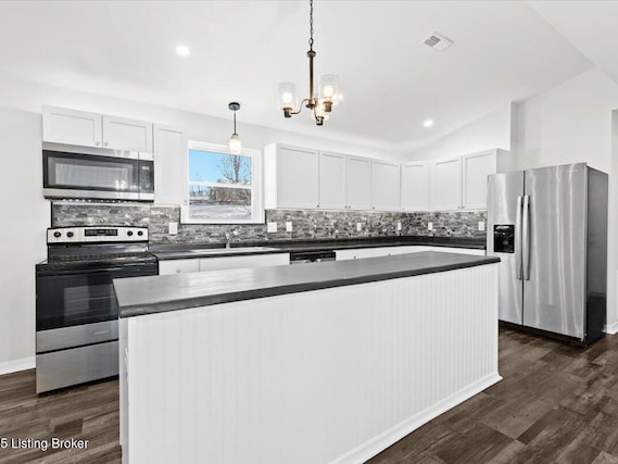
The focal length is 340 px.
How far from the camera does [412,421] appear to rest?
1975mm

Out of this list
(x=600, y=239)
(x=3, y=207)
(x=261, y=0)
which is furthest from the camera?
(x=600, y=239)

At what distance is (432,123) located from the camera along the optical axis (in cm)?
482

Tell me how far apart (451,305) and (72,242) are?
128 inches

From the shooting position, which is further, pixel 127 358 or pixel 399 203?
pixel 399 203

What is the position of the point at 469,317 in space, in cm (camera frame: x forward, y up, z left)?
(228, -59, -110)

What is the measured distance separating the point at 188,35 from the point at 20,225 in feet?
7.11

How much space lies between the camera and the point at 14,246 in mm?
2930

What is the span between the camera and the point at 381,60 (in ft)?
10.8

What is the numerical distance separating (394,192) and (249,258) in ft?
9.28

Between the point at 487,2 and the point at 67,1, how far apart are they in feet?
9.97

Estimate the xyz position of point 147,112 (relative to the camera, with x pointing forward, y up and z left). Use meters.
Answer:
(3.52, 1.24, 1.68)

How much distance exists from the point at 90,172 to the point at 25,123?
69cm

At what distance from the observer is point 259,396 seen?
1.41m

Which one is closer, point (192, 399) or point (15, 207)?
point (192, 399)

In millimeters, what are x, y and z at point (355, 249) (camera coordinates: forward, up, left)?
(4347, -224, -608)

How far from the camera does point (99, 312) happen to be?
8.95 feet

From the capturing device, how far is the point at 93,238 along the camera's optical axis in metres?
3.16

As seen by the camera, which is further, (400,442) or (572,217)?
(572,217)

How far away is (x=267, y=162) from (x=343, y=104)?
1.17 metres

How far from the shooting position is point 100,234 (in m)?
3.19

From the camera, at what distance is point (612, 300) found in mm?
3761

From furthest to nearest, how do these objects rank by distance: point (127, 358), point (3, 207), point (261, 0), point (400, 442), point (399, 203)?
point (399, 203), point (3, 207), point (261, 0), point (400, 442), point (127, 358)
